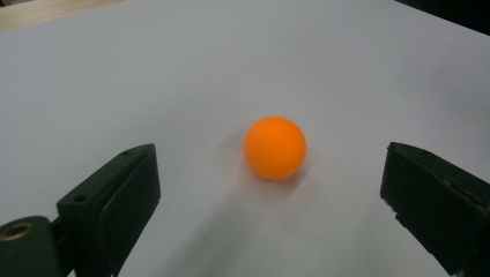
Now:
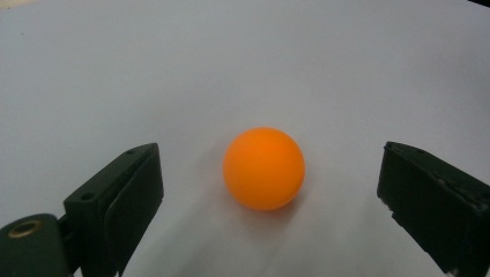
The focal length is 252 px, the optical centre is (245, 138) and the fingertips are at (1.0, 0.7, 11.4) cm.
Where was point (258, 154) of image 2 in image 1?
[271, 136]
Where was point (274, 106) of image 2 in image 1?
[280, 104]
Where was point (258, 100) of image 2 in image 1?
[267, 99]
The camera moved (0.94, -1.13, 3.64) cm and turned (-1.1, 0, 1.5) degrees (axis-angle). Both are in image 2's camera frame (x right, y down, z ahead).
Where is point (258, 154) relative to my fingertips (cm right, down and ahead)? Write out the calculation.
In image 1: (271, 136)
Lens distortion: small
Without the rotation = (271, 136) rotated by (1.1, 0, -1.5) degrees = (271, 130)
Disparity in y = 130 - 154 = -24 px
Pixels from centre = 130 - 138 = -8 px
Depth = (focal length · move down - pixels from centre · move ahead) / disparity = (252 · (-1.13) - (-8) · 3.64) / (-24) = (-284.76 - (-29.12)) / (-24) = -255.64 / (-24) = 10.7 cm
Right of the camera = (x - centre x) · depth / focal length = (258 - 245) · 10.7 / 252 = 0.6 cm
Down from the camera = (y - centre y) · depth / focal length = (154 - 138) · 10.7 / 252 = 0.7 cm
Offset = (right, down, depth) - fingertips = (0.6, 0.7, 10.7) - (1.0, 0.7, 11.4) = (-0.4, 0.0, -0.7) cm
Would the fingertips close on that exact spot? yes
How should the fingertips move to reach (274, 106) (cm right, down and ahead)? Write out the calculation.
In image 1: (280, 104)
Lens distortion: small
Without the rotation = (280, 104) rotated by (1.1, 0, -1.5) degrees = (279, 98)
Disparity in y = 98 - 106 = -8 px, too small to triangulate
Depth by eye ≈ 17.8 cm
Right of the camera = (x - centre x) · depth / focal length = (274 - 245) · 17.8 / 252 = 2.0 cm
Down from the camera = (y - centre y) · depth / focal length = (106 - 138) · 17.8 / 252 = -2.3 cm
Offset = (right, down, depth) - fingertips = (2.0, -2.3, 17.8) - (1.0, 0.7, 11.4) = (1.0, -3.0, 6.4) cm
Would the fingertips close on that exact spot? no
